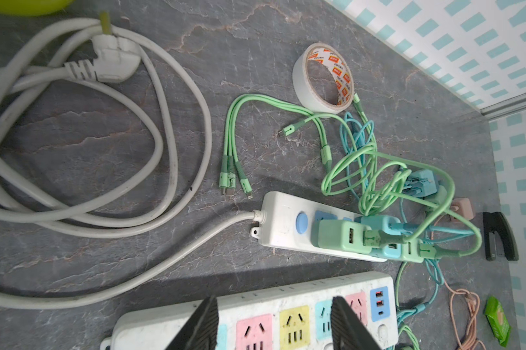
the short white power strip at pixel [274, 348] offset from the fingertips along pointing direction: 1.9 inches
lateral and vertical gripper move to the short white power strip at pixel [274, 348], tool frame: 0.1 inches right; 4.6 inches down
